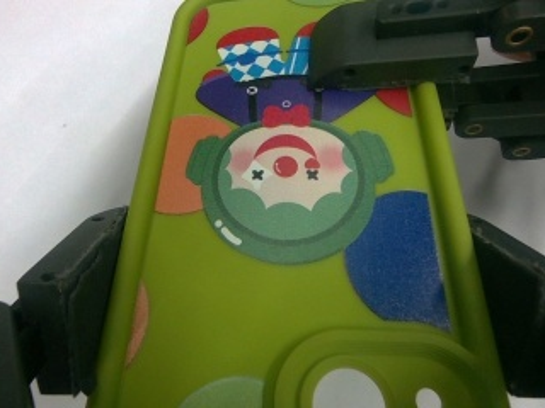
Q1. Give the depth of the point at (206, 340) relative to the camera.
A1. Roughly 6.5 cm from the viewpoint.

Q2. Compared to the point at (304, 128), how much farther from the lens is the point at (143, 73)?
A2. Close to 9.4 cm.

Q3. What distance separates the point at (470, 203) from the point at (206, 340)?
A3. It's about 15.0 cm.

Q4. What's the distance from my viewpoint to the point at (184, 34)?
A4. Approximately 9.7 cm.

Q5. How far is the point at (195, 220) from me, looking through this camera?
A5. Somewhere near 7.4 cm.

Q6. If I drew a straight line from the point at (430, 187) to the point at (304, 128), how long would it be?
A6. Just about 2.9 cm.

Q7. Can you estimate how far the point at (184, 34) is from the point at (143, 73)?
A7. Best guess: 9.1 cm.

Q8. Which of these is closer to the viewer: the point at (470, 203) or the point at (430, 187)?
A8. The point at (430, 187), by the look of it.

